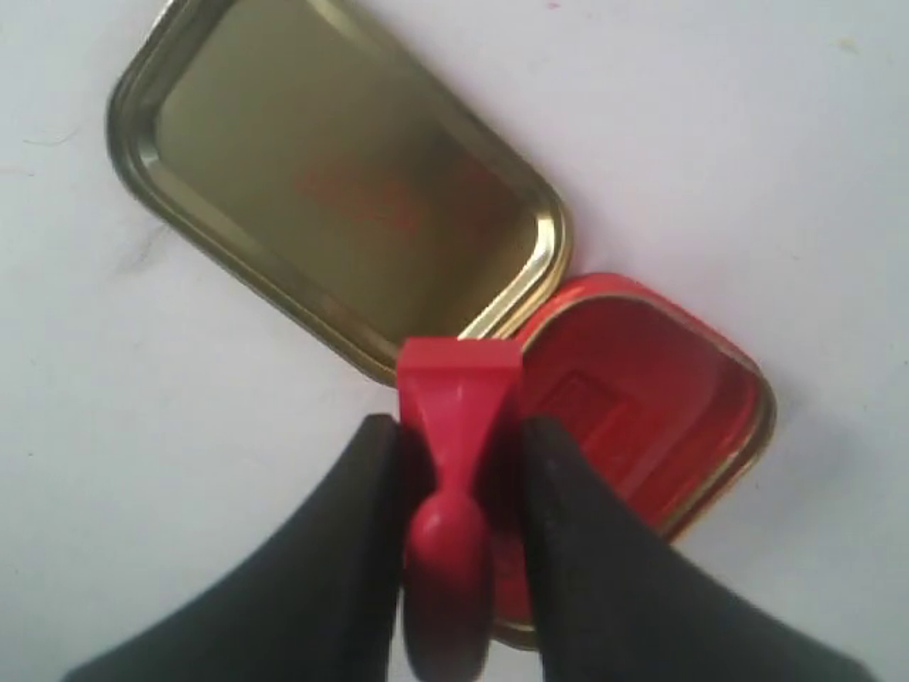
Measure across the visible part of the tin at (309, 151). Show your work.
Actual span ≈ 13.8 cm
Opposite edges: (153, 29), (523, 319)
Apparent span = sqrt((523 - 153)^2 + (319 - 29)^2) = 470 px
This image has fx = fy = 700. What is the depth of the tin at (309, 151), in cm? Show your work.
Distance from the camera = focal length * actual span / apparent span = 700 * 13.8 / 470 = 20.6 cm
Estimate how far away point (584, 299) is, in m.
0.21
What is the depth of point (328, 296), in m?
0.23
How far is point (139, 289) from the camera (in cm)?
23.0
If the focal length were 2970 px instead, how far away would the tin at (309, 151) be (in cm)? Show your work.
Distance from the camera = focal length * actual span / apparent span = 2970 * 13.8 / 470 = 87.2 cm
